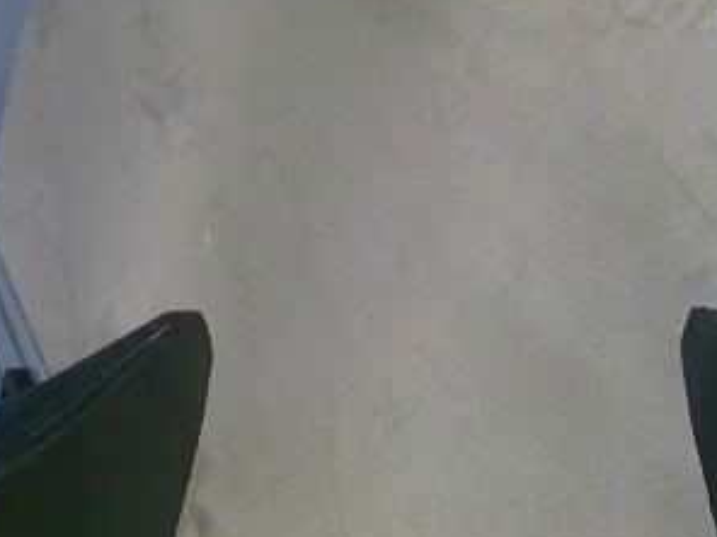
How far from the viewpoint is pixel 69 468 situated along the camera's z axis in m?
0.100

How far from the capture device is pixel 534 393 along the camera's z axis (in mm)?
224

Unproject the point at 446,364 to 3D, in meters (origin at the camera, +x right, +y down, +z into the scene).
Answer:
(0.023, 0.025, 0.250)

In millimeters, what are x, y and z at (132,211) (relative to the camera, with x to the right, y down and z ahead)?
(-99, -25, 430)

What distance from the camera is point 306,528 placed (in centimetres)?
30.2

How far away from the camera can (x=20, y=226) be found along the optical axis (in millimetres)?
562

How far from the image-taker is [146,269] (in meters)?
0.411

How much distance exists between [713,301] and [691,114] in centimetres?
3.9

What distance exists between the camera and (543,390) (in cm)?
22.1

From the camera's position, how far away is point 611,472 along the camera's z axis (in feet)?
0.669

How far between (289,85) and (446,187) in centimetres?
9.2

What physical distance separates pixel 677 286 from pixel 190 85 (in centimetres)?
24.7

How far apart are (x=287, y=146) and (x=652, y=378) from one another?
165mm

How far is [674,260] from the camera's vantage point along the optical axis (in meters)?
0.192

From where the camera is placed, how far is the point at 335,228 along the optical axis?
0.969ft

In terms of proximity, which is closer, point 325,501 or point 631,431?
point 631,431

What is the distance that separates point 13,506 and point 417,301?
7.09 inches

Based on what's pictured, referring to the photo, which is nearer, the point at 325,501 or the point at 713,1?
the point at 713,1

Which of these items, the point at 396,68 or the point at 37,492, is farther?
the point at 396,68

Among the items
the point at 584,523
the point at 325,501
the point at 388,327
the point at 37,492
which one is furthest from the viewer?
the point at 325,501

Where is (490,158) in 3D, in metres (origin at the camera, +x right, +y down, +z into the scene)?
(0.034, -0.028, 0.239)

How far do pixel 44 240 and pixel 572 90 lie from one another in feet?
1.233

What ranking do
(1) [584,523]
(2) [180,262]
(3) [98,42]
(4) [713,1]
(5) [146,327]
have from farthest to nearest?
(3) [98,42]
(2) [180,262]
(1) [584,523]
(4) [713,1]
(5) [146,327]
